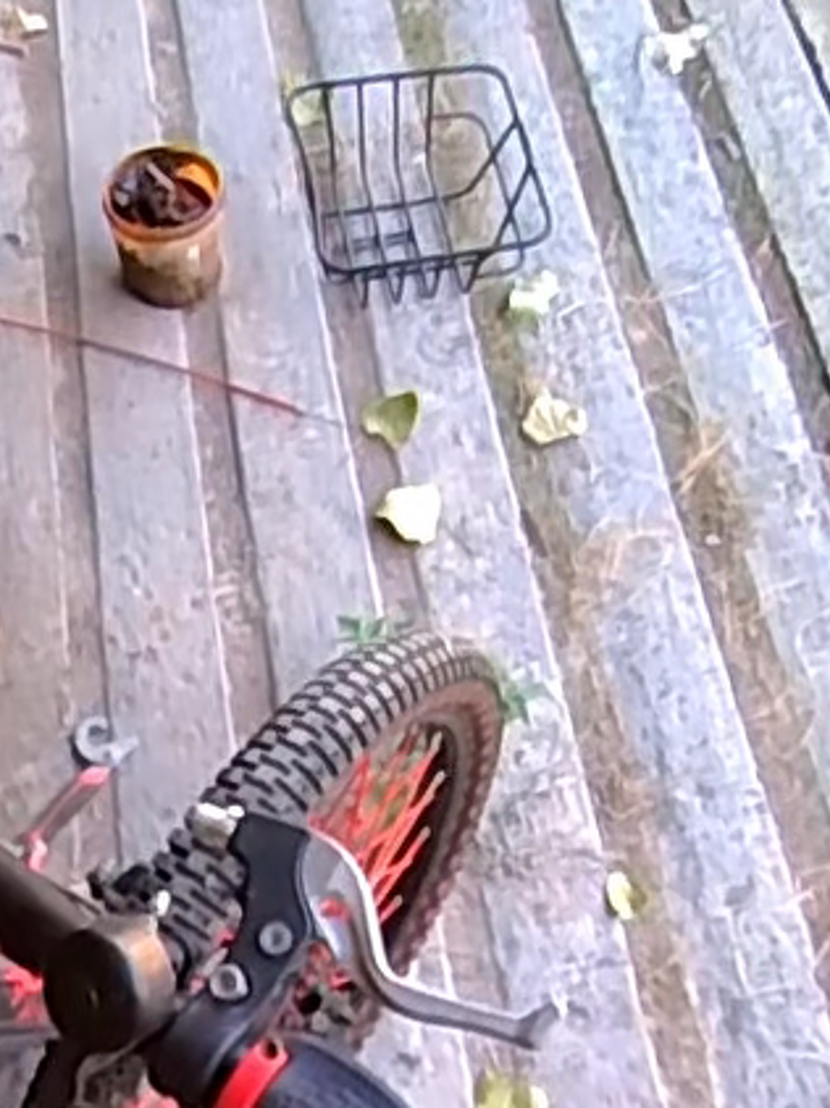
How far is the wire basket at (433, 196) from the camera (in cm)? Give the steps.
Edge pixels: (384, 72), (433, 296)
Actual size ~ 25.2 cm
Apparent size = sqrt((433 - 384)**2 + (296 - 72)**2) = 229 px
Focal length ~ 1510 px
Distance from the camera = focal length * actual size / apparent size = 1510 * 25.2 / 229 = 166.2 cm
